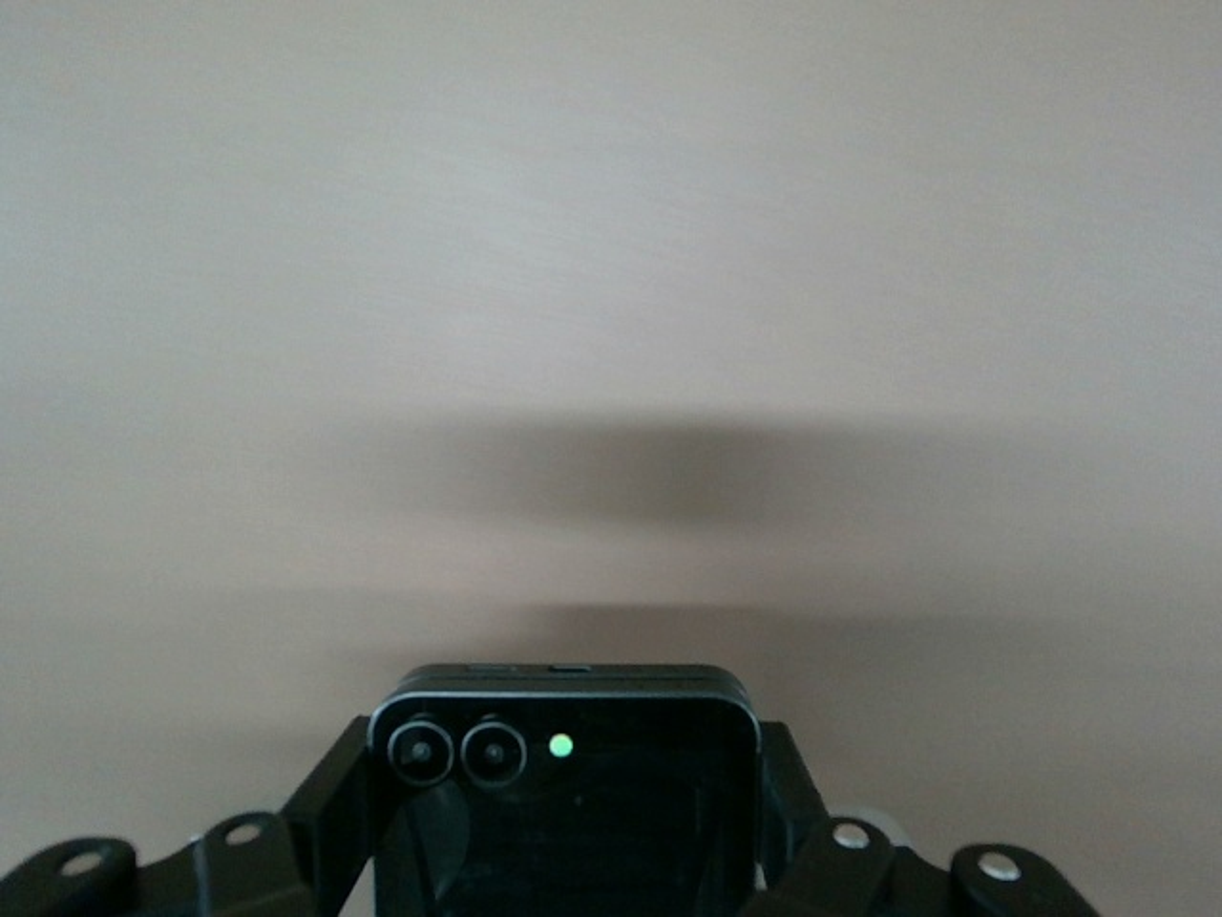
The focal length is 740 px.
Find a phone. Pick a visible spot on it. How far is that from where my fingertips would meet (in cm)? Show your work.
Where the fingertips would meet: at (570, 746), depth ≈ 16.4 cm
Phone: at (562, 791), depth ≈ 13.3 cm
Ahead = object depth − fingertip depth = 13.3 − 16.4 = -3.1 cm
Right of the fingertips ≈ 0.0 cm
Down from the fingertips ≈ -0.4 cm
Distance = √(ahead² + right² + down²) = √((-3.1)² + 0.0² + (-0.4)²) = 3.1 cm
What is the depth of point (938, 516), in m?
0.22
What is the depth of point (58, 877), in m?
0.10
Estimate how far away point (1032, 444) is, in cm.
21.4
